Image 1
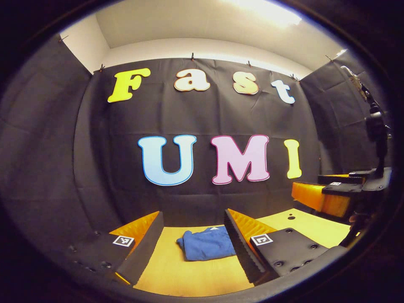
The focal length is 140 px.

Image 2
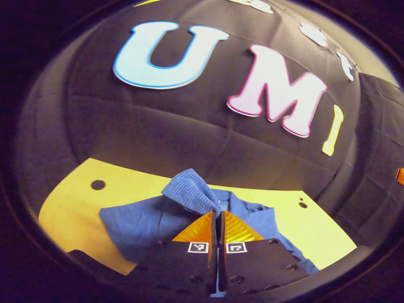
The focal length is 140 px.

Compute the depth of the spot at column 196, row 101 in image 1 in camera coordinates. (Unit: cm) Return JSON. {"value_cm": 79.3}
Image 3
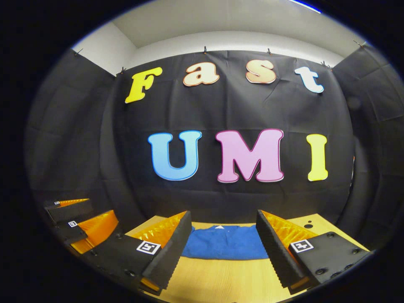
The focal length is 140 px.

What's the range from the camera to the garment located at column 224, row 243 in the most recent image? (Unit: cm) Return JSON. {"value_cm": 51.6}
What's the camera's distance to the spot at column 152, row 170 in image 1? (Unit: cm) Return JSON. {"value_cm": 70.2}
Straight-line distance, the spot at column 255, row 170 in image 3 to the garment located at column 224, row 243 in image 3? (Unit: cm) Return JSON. {"value_cm": 50.2}
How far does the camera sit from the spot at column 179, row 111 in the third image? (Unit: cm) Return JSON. {"value_cm": 87.0}
